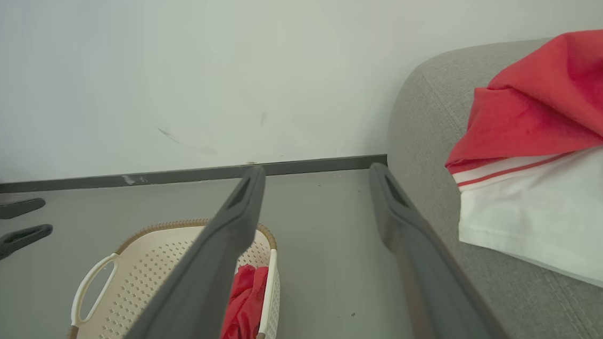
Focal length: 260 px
What's the camera depth reading for the point at x=514, y=232?
(A) 0.20 m
(B) 0.10 m
Answer: (A)
Along the viewing direction, how far away is the point at x=175, y=31?
(A) 0.48 m
(B) 0.95 m
(C) 1.88 m
(D) 3.72 m
Answer: (A)
the depth at the point at x=212, y=182?
(A) 0.77 m
(B) 2.53 m
(C) 1.39 m
Answer: (A)
I'm trying to figure out if the point at x=278, y=166 or the point at x=175, y=50 is closer to the camera. Which?
(A) the point at x=175, y=50
(B) the point at x=278, y=166
Answer: (A)
Estimate the real-world distance between the point at x=536, y=29 and the point at x=175, y=50.
(A) 0.10 m
(B) 0.35 m
(C) 0.66 m
(D) 0.19 m
Answer: (C)
